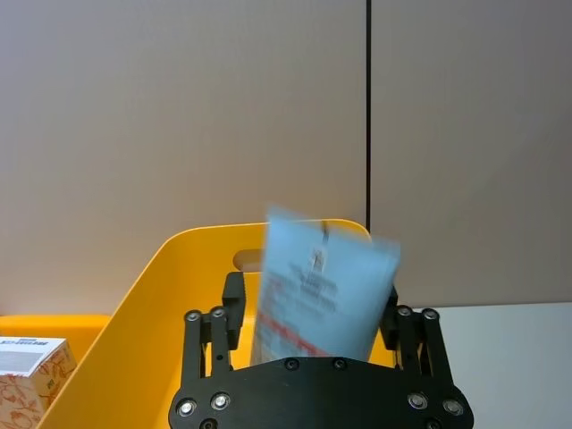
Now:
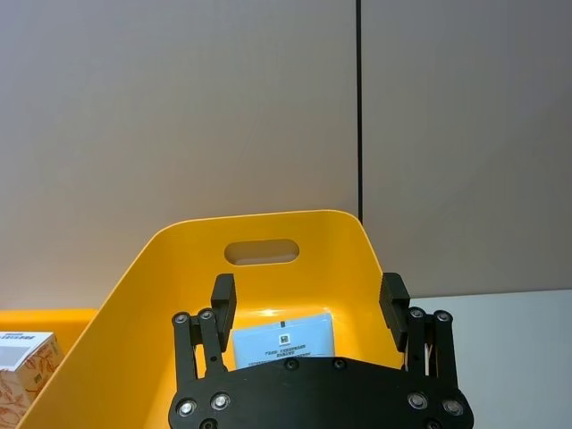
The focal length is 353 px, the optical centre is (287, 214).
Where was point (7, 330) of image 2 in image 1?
[20, 335]
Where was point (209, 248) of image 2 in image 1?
[218, 255]
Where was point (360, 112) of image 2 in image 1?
[367, 121]
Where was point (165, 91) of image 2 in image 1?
[176, 102]
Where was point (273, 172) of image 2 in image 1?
[281, 180]
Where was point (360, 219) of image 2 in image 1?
[367, 227]
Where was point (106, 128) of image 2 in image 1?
[118, 137]
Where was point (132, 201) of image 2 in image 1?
[143, 209]
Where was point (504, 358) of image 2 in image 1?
[513, 367]
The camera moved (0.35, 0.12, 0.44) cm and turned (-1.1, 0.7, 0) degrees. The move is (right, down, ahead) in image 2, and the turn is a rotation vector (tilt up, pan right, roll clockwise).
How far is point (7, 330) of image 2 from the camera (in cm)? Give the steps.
Same point in image 1: (20, 335)
Lens distortion: small
Without the rotation = (20, 335) rotated by (1.1, -0.7, 0) degrees = (15, 329)
Parallax in x = 15 - 7 = 8 px, too small to triangulate
Depth ≈ 32.3 cm
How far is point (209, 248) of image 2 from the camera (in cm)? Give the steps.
Same point in image 1: (218, 255)
Lens distortion: small
Without the rotation = (218, 255) rotated by (1.1, -0.7, 0) degrees = (214, 248)
Parallax in x = 214 - 209 = 5 px, too small to triangulate
Depth ≈ 37.6 cm
